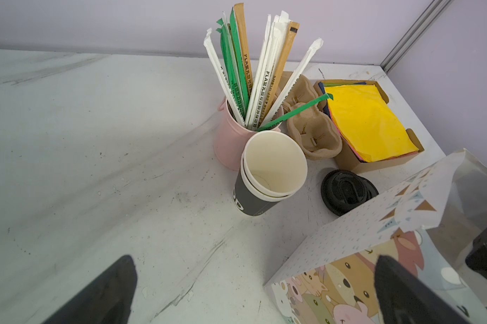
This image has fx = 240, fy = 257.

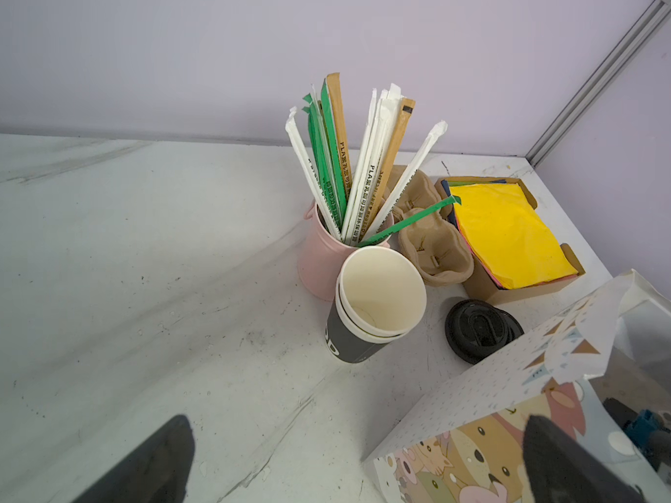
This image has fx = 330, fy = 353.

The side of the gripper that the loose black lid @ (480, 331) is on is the right.
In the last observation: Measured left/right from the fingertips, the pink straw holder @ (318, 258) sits 5 centimetres to the left.
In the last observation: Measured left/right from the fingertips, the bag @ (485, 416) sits 7 centimetres to the right.
